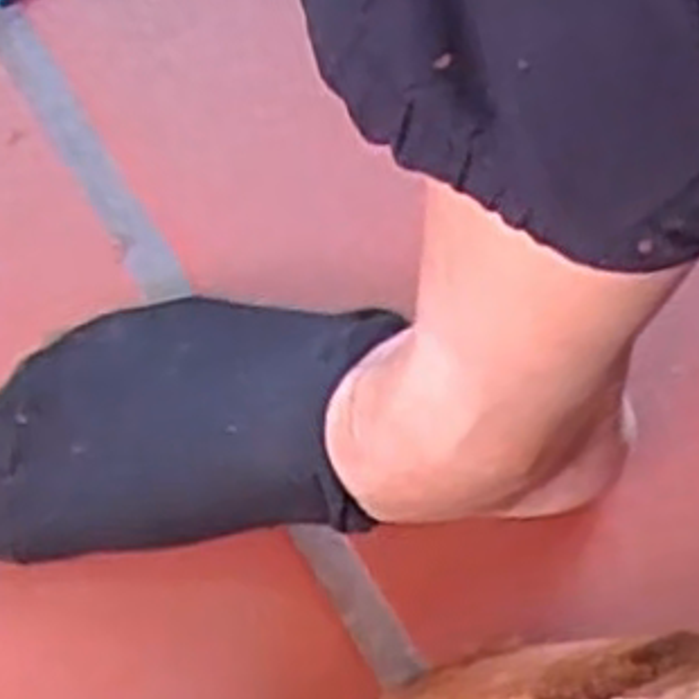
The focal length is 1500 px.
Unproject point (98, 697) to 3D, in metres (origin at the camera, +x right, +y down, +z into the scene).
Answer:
(-0.088, 0.122, 0.522)

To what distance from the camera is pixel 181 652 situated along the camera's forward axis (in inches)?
20.90

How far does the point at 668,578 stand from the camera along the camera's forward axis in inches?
22.72

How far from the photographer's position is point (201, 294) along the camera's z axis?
1.820 ft

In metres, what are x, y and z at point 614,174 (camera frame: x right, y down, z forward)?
(0.047, -0.032, 0.274)

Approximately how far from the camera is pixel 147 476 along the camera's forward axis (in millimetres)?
503

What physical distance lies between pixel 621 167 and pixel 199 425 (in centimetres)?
25.5

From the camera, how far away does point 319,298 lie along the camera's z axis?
22.15 inches

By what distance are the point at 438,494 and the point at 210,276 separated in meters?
0.13

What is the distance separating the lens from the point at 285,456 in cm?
49.7

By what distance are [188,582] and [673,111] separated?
12.98 inches

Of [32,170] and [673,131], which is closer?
[673,131]

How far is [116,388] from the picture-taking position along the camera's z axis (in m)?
0.52

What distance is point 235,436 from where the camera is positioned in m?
0.50

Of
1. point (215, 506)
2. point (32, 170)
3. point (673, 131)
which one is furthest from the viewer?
point (32, 170)

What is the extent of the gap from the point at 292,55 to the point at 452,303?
0.648 ft

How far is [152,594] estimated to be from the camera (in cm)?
53.2

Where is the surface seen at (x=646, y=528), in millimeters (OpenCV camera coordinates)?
(110, 67, 573)

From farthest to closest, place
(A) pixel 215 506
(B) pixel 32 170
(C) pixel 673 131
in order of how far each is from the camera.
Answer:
(B) pixel 32 170 → (A) pixel 215 506 → (C) pixel 673 131

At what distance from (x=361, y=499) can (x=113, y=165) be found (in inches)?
6.54

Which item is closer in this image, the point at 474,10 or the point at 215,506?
the point at 474,10
